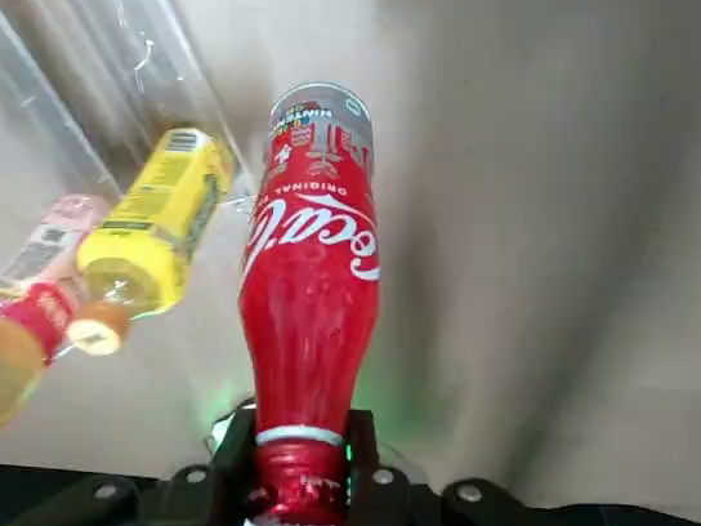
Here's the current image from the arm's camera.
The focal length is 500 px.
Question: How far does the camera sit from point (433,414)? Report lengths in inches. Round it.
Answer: Roughly 26 inches from the viewpoint.

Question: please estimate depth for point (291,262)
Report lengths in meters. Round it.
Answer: The depth is 0.16 meters.

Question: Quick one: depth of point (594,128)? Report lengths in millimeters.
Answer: It's about 410 millimeters away.

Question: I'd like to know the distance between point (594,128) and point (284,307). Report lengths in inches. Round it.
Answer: roughly 14 inches

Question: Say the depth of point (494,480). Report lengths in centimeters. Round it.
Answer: Looks like 76 centimeters.

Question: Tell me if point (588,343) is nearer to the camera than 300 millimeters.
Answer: No.

